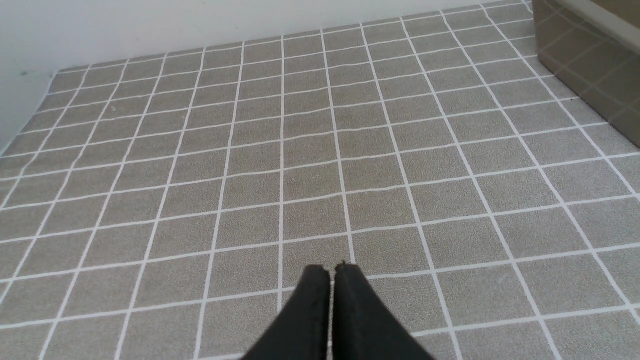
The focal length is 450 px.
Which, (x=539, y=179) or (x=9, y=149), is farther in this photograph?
(x=9, y=149)

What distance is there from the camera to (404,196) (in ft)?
1.075

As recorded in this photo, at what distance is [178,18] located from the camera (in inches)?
20.89

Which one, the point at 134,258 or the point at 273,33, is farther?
the point at 273,33

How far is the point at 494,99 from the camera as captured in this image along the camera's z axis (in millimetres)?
400

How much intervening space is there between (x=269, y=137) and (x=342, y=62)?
0.141 metres

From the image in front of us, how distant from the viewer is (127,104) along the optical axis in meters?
0.476

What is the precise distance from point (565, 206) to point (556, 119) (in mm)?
99

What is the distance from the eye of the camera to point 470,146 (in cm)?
35.9

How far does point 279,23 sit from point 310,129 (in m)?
0.208

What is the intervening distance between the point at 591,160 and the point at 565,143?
0.023m

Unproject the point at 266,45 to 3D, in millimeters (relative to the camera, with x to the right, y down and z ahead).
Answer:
(-66, -166, 536)

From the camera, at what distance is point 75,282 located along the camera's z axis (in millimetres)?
307

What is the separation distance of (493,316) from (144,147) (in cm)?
32.3

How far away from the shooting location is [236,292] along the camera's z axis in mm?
285

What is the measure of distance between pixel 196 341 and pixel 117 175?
0.189 metres

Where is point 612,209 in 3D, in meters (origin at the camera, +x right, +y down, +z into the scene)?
(0.189, 0.016, 0.295)

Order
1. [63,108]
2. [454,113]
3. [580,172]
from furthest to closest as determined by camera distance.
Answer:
1. [63,108]
2. [454,113]
3. [580,172]

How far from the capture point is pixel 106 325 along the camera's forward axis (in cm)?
27.9

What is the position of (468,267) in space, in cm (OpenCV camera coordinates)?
(9.0, 5.0, 27.7)

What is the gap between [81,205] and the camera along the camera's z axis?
0.364 meters

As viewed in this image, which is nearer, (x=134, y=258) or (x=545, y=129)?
(x=134, y=258)

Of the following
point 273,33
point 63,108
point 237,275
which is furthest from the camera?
point 273,33
